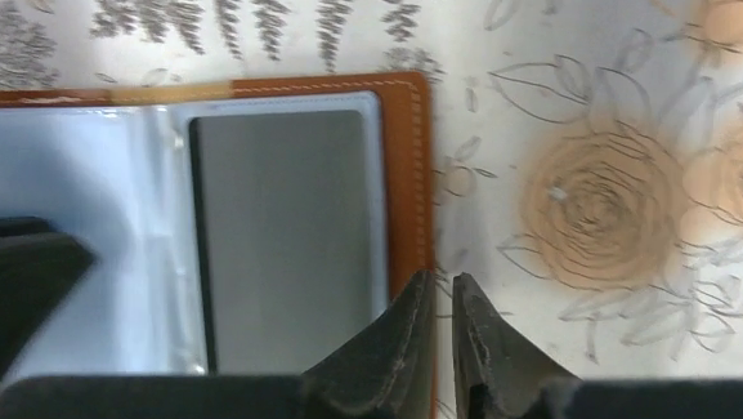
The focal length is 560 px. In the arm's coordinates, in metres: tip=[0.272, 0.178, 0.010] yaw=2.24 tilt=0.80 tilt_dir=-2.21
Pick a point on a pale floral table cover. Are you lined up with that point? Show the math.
Pale floral table cover: at (699, 62)
Where the gripper would land if lowered straight down: (449, 280)
Gap right in the picture ≈ 0.063 m
Gap up in the picture ≈ 0.056 m
Picture right, in the arm's axes = (cos(yaw), sin(yaw)) = (cos(2.24), sin(2.24)) = (-0.620, 0.784)
Picture up, in the arm's axes = (-sin(yaw), cos(yaw)) = (-0.784, -0.620)
Move = gap right * picture right + gap up * picture up = 0.063 * (-0.620, 0.784) + 0.056 * (-0.784, -0.620) = (-0.083, 0.015) m
New position = tip + move = (0.272, 0.178) + (-0.083, 0.015) = (0.189, 0.193) m
Distance to move = sqrt((-0.083)^2 + 0.015^2) = 0.084 m
Lined up (within 0.02 m)? 0.084 >= 0.02, so no
